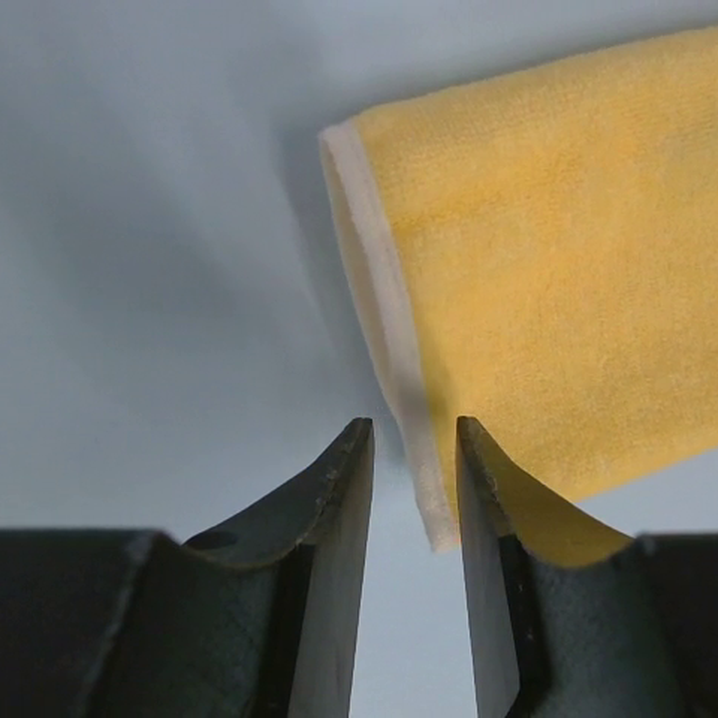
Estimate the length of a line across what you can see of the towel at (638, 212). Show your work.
Physical size ≈ 11.5 cm
Edges: (597, 51), (700, 451)
Size in the image = √((700 - 597)² + (451 - 51)²) = 413 px
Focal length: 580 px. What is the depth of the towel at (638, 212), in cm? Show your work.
Depth = focal length · physical size / size in the image = 580 · 11.5 / 413 = 16.2 cm
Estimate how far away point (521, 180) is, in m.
0.140
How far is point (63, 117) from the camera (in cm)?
12.6
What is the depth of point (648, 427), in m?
0.166
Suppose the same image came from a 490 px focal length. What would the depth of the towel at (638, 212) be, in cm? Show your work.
Depth = focal length · physical size / size in the image = 490 · 11.5 / 413 = 13.6 cm
